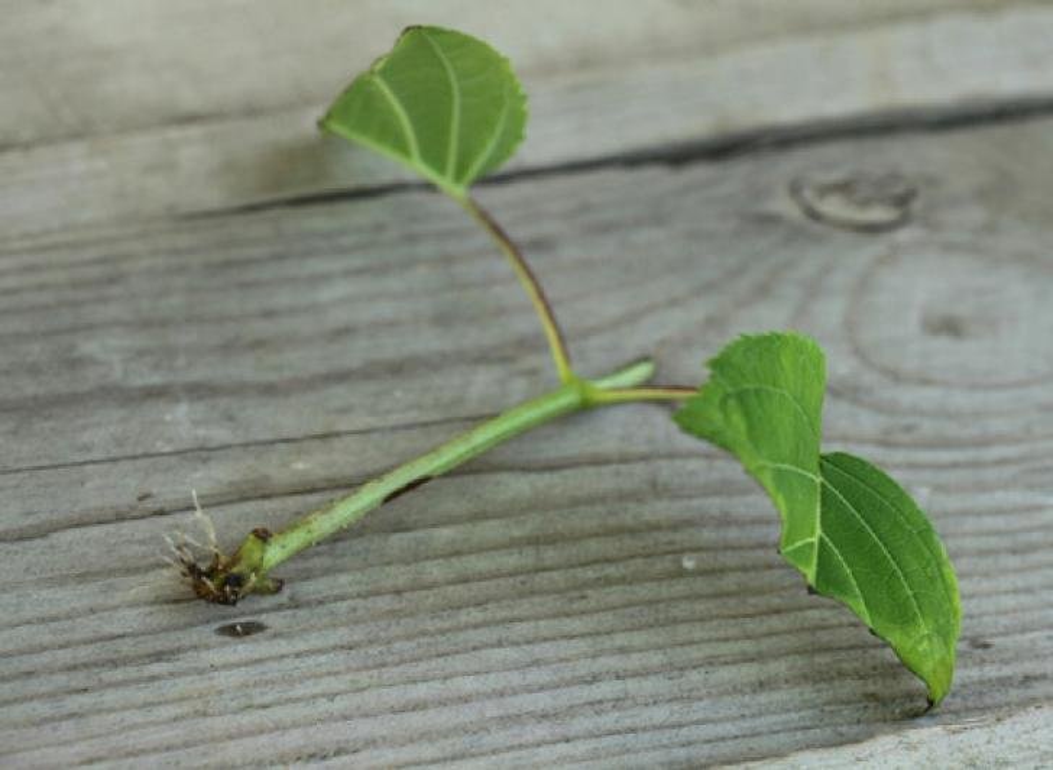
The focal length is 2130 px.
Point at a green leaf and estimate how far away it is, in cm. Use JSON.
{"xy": [832, 501], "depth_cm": 30.8}
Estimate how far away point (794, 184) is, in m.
0.411
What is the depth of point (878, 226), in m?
0.403
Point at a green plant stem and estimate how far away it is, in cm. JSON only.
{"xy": [410, 478], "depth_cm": 32.3}
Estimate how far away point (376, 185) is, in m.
0.396
